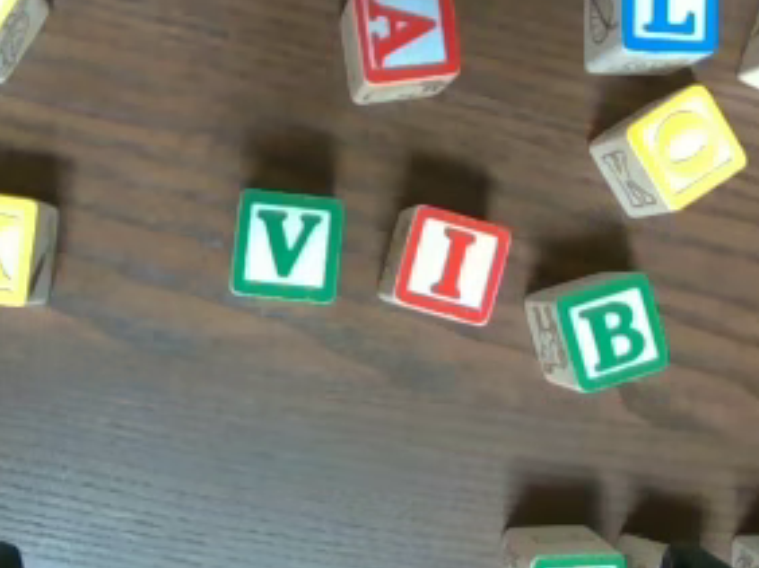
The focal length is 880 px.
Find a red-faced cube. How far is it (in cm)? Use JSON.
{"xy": [448, 254], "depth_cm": 25.7}
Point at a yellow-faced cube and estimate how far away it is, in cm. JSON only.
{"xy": [668, 154], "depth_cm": 26.4}
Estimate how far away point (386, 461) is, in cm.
28.5
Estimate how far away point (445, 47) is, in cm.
25.6
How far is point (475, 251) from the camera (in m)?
0.257
